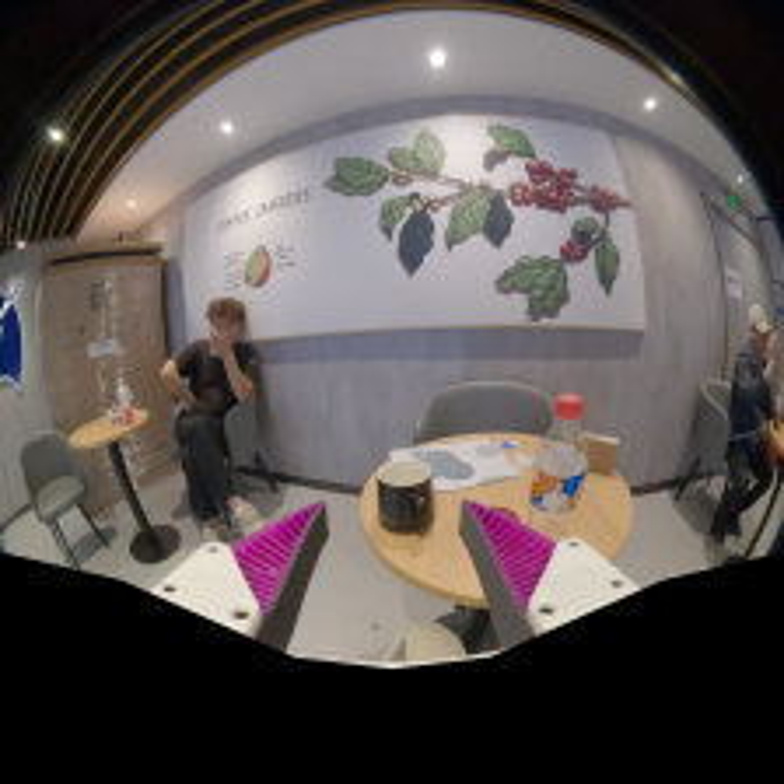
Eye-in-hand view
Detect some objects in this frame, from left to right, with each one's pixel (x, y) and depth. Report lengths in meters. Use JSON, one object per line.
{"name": "gray chair", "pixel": [239, 425], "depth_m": 1.545}
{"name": "black mug", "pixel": [404, 488], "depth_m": 0.441}
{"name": "small round wooden table", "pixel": [435, 561], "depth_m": 0.393}
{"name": "white paper sheet", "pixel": [463, 463], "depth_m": 0.671}
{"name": "gray chair", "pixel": [519, 407], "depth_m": 1.280}
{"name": "plastic bottle with red cap", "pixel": [561, 460], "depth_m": 0.275}
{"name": "small brown box", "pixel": [600, 449], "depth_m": 0.538}

